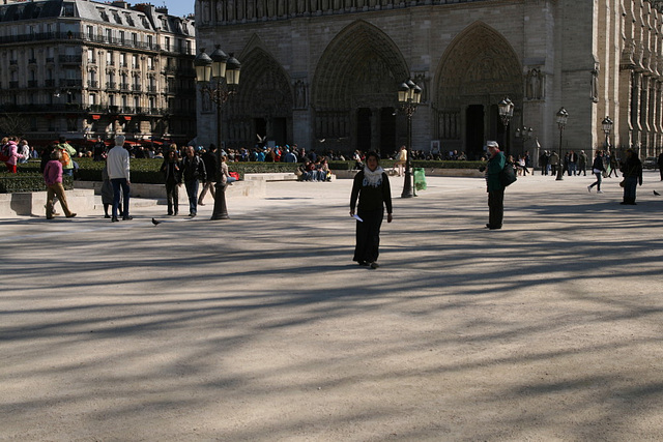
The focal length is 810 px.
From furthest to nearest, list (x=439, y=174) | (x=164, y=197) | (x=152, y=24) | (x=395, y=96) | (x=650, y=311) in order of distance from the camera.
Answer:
(x=152, y=24)
(x=395, y=96)
(x=439, y=174)
(x=164, y=197)
(x=650, y=311)

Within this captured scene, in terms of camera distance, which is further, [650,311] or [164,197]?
[164,197]

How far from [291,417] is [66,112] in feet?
193

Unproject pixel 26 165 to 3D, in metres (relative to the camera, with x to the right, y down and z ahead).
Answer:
(-8.99, -1.65, 23.91)

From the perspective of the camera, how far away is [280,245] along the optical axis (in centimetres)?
1188

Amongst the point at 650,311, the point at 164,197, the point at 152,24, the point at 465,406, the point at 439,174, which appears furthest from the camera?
the point at 152,24

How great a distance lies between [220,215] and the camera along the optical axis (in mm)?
16000

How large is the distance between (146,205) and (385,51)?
101 feet

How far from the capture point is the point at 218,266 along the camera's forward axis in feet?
32.3

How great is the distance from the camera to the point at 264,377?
525 centimetres

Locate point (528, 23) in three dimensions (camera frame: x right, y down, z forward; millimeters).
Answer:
(10319, -10346, 42438)

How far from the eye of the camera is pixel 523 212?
57.2ft

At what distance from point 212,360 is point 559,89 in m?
41.3

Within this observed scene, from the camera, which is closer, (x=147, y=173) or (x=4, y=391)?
(x=4, y=391)

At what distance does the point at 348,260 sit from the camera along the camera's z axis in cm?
1027

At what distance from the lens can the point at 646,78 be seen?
184 ft

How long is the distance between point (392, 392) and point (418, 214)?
12.2m

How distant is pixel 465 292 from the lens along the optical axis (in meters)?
8.13

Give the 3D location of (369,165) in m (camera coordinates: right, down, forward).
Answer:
(0.46, -0.68, 9.80)

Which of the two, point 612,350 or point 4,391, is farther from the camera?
point 612,350

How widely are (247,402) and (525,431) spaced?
159 centimetres

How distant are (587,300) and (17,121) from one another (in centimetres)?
5807

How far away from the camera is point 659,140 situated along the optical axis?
58.2 m
